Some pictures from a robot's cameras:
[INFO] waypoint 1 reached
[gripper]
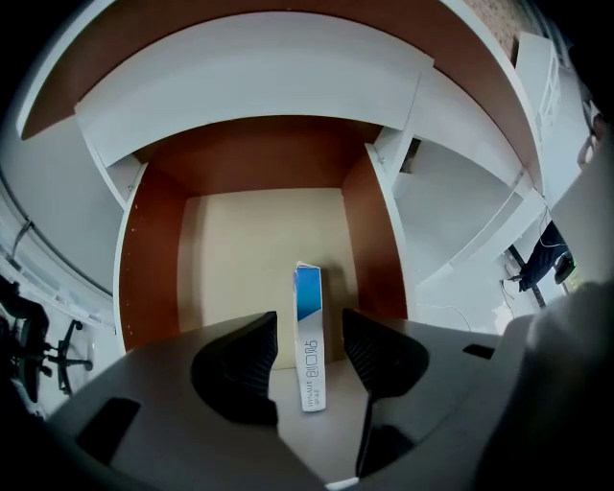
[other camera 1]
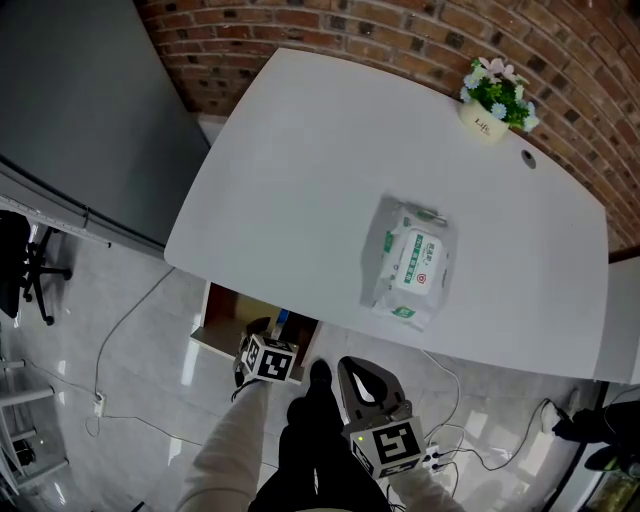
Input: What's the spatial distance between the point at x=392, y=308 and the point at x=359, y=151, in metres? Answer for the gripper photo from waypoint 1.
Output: 0.185
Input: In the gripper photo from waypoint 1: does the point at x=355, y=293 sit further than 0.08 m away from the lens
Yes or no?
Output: yes
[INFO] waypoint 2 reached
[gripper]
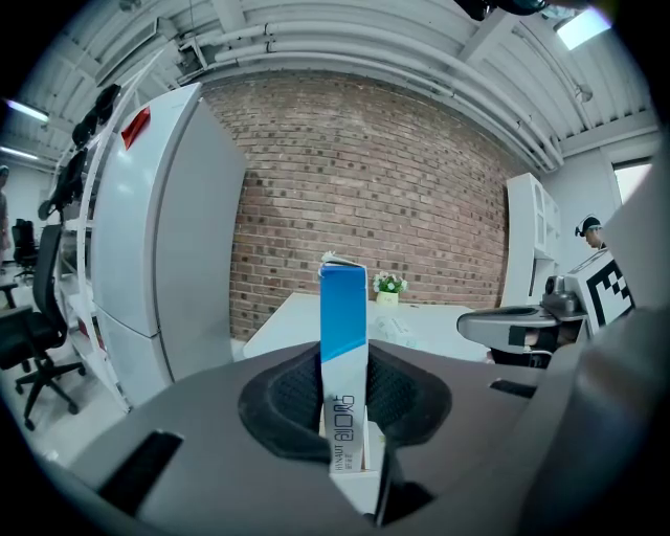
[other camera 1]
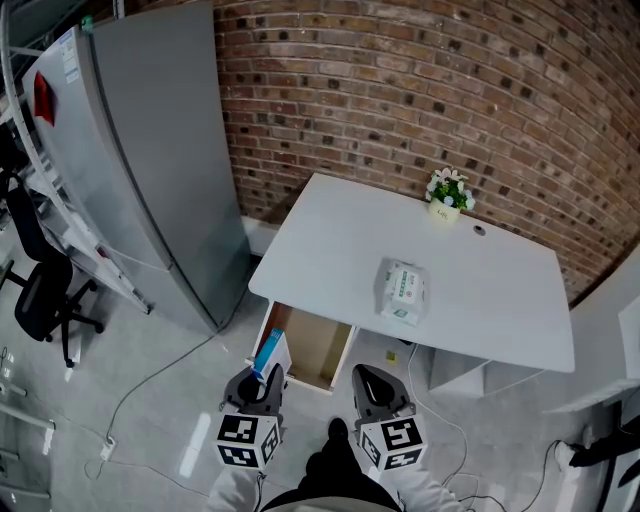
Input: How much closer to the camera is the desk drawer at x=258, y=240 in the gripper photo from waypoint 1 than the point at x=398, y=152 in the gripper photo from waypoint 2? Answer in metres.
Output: 0.676
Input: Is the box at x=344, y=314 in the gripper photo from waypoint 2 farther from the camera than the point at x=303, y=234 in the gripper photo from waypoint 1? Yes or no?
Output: no
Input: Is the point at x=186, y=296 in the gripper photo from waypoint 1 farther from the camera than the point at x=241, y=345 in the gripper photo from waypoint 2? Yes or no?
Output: no
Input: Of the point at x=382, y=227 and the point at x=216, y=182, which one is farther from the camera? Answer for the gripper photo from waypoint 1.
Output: point at x=216, y=182
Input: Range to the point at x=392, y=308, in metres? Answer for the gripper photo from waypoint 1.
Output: 0.122
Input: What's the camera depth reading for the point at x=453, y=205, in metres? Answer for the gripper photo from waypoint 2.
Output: 0.946
